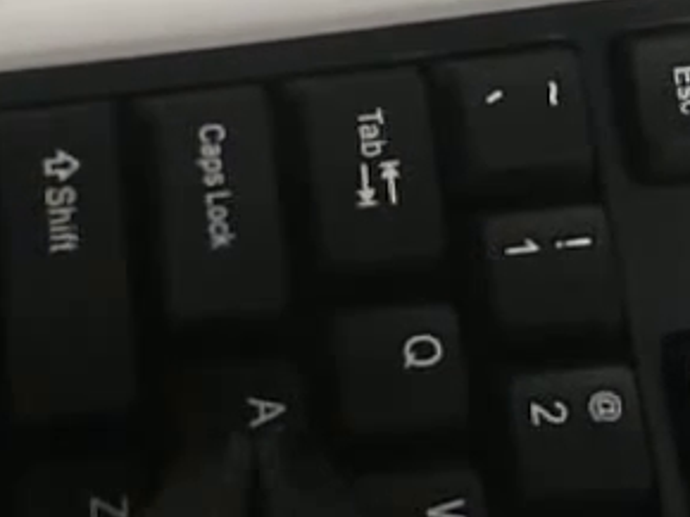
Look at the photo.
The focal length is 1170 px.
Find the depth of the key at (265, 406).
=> around 13.5 cm
